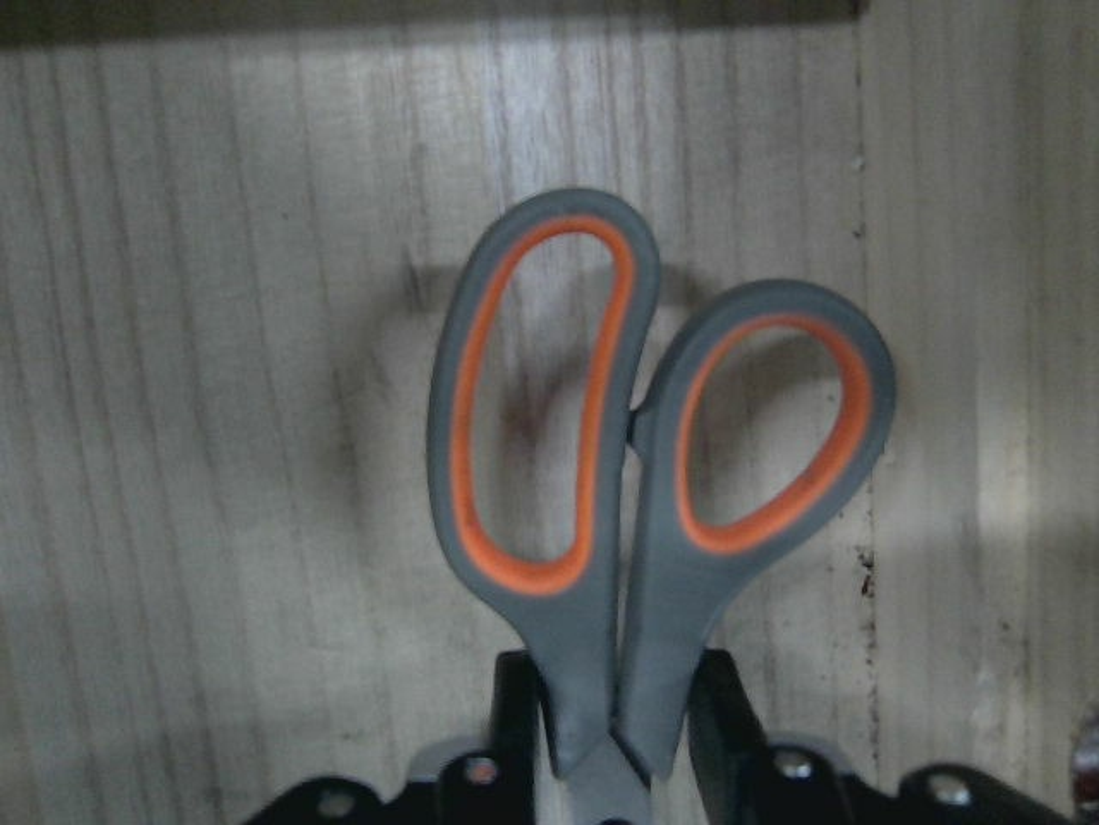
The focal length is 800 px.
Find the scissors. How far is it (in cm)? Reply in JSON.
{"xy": [612, 717], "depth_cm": 14.6}
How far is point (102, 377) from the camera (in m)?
0.156
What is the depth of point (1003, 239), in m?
0.131
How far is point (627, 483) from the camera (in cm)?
15.7
